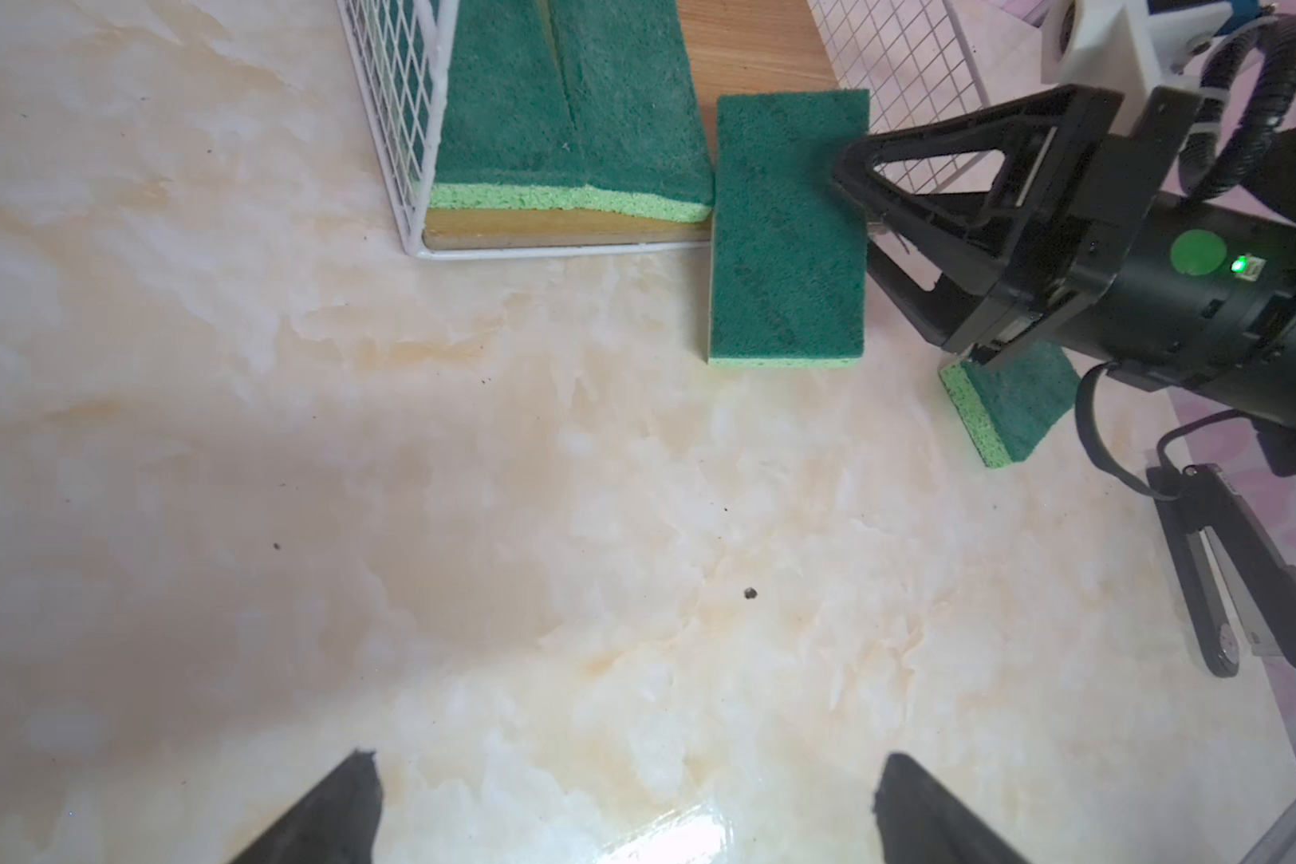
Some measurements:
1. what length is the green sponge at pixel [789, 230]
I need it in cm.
Roughly 12.2cm at its longest.
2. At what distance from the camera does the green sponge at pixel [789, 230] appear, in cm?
Close to 24.6cm.
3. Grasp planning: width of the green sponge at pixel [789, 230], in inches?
My estimate is 2.7in.
